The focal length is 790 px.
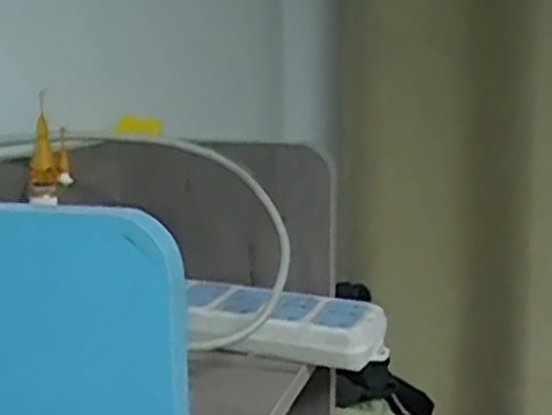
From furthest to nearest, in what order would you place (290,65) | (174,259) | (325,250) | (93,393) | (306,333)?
(290,65) > (325,250) > (306,333) > (93,393) > (174,259)

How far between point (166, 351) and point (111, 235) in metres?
0.062

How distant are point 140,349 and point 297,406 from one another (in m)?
0.315

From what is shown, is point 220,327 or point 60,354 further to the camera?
point 220,327

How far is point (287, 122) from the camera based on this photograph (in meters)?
1.437

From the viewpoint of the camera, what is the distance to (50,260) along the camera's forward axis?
38.8 cm

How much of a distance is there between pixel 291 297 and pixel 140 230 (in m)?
0.310

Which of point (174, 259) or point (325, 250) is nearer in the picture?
point (174, 259)

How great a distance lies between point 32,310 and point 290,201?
0.311 metres

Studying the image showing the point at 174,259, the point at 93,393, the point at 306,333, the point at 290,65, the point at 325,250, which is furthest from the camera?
the point at 290,65

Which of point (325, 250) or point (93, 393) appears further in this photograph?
point (325, 250)

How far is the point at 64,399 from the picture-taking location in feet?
1.352

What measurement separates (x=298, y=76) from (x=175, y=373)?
103.8 centimetres

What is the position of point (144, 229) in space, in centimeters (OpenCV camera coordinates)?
(-6.0, 1.0, 36.1)

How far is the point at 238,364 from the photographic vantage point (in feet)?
1.986

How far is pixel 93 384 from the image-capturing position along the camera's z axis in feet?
1.329

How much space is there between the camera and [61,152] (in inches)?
19.10

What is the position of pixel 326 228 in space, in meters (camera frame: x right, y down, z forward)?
(0.042, 0.017, 0.661)

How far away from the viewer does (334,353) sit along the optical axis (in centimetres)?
58.2

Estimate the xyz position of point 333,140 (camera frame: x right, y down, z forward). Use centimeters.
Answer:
(10.9, -12.6, 148.0)

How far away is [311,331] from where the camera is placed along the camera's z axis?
58.8 centimetres

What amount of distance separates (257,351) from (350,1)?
803mm

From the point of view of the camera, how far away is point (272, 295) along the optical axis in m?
0.554
